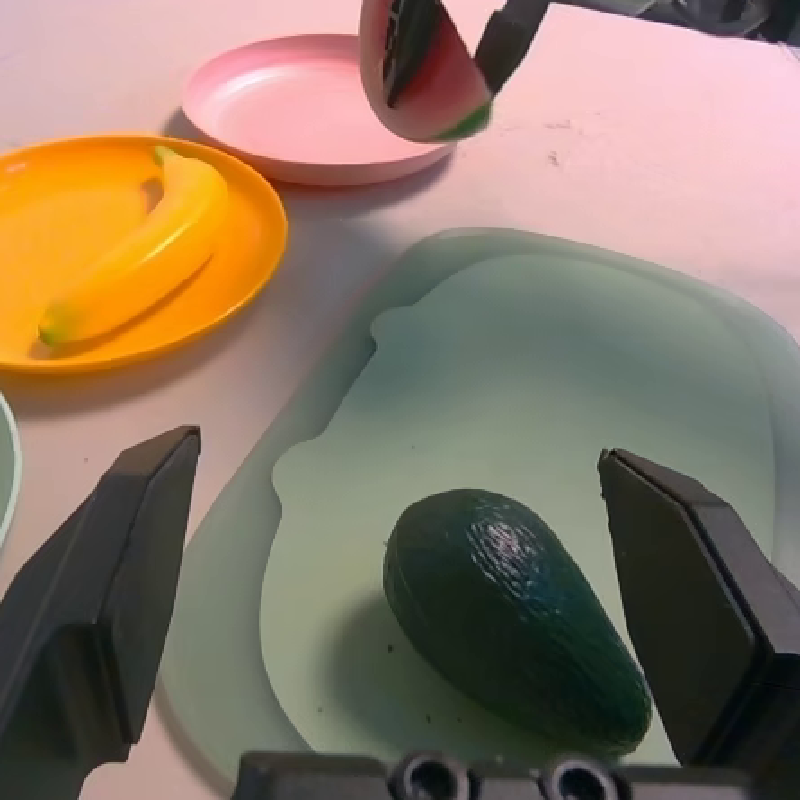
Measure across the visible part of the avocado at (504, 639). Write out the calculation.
Physical span ≈ 4.6 cm
Endpoints: (447, 680), (586, 581)
Span in pixels = √((586 − 447)² + (680 − 581)²) = 171 px
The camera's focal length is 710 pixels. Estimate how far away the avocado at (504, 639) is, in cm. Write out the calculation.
Distance = focal length × physical span ÷ span in pixels = 710 × 4.6 ÷ 171 = 19.1 cm
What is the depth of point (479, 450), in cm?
27.8
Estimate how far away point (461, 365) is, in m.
0.311
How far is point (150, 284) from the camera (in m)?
0.323
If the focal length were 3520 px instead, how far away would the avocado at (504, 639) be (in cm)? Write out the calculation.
Distance = focal length × physical span ÷ span in pixels = 3520 × 4.6 ÷ 171 = 94.7 cm
